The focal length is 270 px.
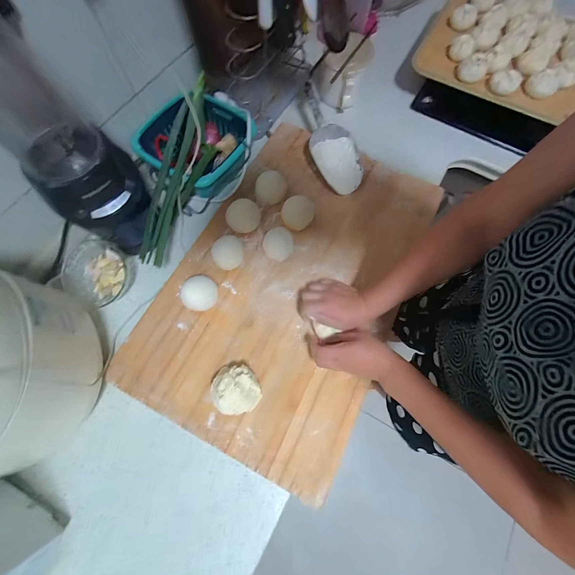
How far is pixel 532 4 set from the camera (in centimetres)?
72.4

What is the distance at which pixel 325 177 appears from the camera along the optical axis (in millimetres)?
585

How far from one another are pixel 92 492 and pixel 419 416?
495mm

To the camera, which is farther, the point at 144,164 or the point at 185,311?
the point at 144,164

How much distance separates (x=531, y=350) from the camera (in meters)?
0.215

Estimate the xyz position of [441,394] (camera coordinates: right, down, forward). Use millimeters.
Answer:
(189, 131, 327)

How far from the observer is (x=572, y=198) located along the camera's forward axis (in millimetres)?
186

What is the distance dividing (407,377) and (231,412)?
259 millimetres

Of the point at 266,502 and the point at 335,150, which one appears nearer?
the point at 266,502

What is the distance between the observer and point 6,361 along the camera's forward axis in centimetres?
27.8

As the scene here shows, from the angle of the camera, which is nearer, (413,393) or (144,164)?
(413,393)

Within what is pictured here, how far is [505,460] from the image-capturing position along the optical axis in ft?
0.837

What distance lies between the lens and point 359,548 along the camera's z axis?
3.358 feet

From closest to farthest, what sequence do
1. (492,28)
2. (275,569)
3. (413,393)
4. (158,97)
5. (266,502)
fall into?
(413,393) < (266,502) < (158,97) < (492,28) < (275,569)

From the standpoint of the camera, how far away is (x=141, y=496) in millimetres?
411

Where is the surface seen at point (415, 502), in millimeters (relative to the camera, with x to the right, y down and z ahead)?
(535, 903, 1117)

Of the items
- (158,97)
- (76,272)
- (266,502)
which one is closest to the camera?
(266,502)

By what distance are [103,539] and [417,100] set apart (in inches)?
44.06

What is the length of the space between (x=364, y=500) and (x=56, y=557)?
3.694 ft

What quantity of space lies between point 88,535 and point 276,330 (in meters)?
0.409

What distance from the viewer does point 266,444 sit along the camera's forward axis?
1.382 feet

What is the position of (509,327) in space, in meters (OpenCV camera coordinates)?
(0.196, 0.035, 0.235)

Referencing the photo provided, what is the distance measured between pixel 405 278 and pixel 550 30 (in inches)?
32.34
